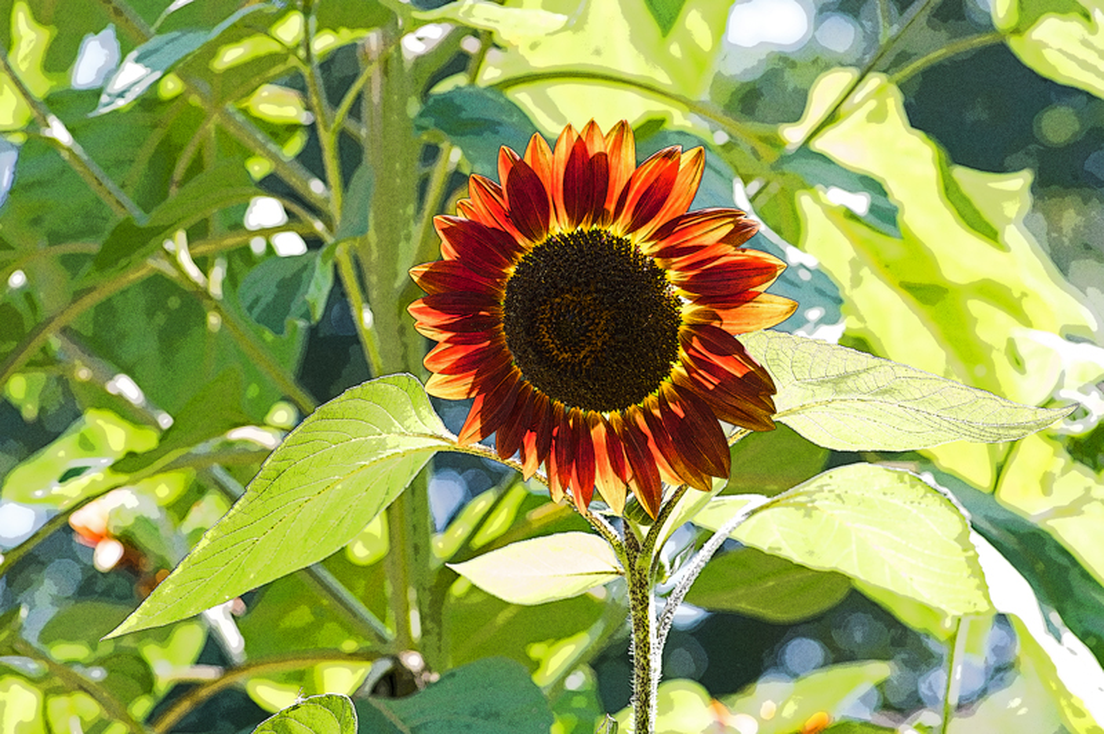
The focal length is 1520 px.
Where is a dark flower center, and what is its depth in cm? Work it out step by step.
Position in the image: (591, 320)
Edges: (531, 250), (652, 392)
Apparent span = sqrt((652 - 531)^2 + (392 - 250)^2) = 187 px
True span: about 6.6 cm
Depth = focal length * true span / apparent span = 1520 * 6.6 / 187 = 53.6 cm
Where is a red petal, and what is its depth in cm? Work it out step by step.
Position in the image: (730, 275)
Edges: (675, 286), (784, 264)
Apparent span = sqrt((784 - 675)^2 + (286 - 264)^2) = 111 px
True span: about 3.7 cm
Depth = focal length * true span / apparent span = 1520 * 3.7 / 111 = 50.7 cm
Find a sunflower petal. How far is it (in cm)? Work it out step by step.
Position in the image: (620, 162)
Edges: (612, 213), (624, 122)
Apparent span = sqrt((624 - 612)^2 + (213 - 122)^2) = 92 px
True span: about 3.2 cm
Depth = focal length * true span / apparent span = 1520 * 3.2 / 92 = 52.9 cm
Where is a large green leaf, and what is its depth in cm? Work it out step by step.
Position in the image: (305, 497)
Edges: (112, 635), (427, 398)
Apparent span = sqrt((427 - 112)^2 + (635 - 398)^2) = 394 px
True span: about 13.4 cm
Depth = focal length * true span / apparent span = 1520 * 13.4 / 394 = 51.7 cm
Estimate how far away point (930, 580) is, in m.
0.56
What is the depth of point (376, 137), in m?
0.79
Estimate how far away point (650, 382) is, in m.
0.54
